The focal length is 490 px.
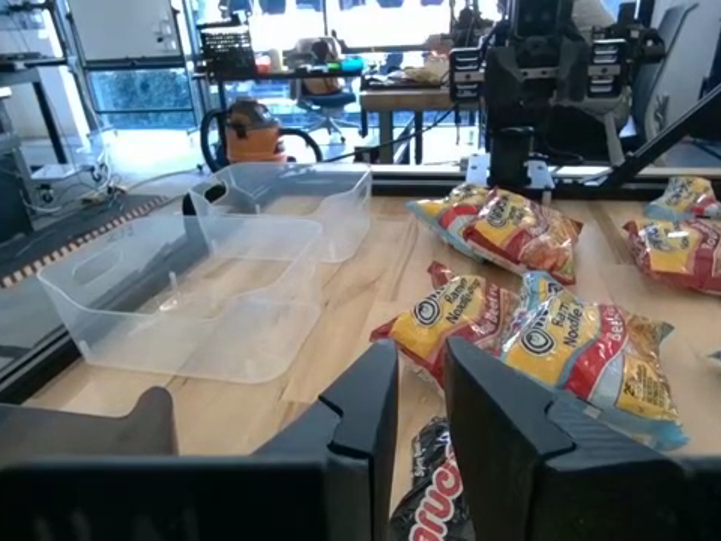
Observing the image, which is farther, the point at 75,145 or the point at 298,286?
the point at 75,145

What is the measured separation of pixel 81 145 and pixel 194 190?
384.9 centimetres

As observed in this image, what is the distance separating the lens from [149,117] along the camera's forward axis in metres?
4.203

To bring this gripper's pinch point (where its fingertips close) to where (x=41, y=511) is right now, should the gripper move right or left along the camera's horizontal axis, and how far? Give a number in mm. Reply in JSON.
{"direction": "left", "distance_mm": 36}

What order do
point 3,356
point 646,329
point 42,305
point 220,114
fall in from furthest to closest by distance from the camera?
1. point 220,114
2. point 42,305
3. point 3,356
4. point 646,329

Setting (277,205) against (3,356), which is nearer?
(277,205)

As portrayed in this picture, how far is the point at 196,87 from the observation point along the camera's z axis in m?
4.026

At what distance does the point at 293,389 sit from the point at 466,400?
0.289 metres

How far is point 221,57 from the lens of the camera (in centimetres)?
321.7

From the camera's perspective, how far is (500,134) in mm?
682

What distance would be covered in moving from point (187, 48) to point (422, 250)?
3901mm

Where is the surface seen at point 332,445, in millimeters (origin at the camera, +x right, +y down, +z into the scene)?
(-3, 22, 61)

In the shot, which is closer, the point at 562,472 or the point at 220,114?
the point at 562,472

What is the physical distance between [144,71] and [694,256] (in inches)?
175.06

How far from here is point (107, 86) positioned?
4106 millimetres

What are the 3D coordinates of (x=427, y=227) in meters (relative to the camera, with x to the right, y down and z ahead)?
(0.087, -0.055, 0.628)

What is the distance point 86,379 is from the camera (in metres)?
0.382

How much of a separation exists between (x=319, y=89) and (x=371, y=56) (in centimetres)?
50.2

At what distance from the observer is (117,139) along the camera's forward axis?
4.275 metres

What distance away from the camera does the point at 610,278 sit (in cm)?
48.2

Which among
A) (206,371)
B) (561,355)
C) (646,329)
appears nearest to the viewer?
(561,355)

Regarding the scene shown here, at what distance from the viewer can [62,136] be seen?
3.704 metres

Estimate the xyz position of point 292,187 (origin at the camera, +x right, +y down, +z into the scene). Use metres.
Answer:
(-0.109, -0.134, 0.787)

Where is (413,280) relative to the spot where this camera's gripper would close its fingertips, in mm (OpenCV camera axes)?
(43, -10, 394)

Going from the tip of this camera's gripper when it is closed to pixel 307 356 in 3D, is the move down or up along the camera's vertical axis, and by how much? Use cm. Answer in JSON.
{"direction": "down", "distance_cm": 5.0}

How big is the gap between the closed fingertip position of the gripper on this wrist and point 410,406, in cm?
23.8
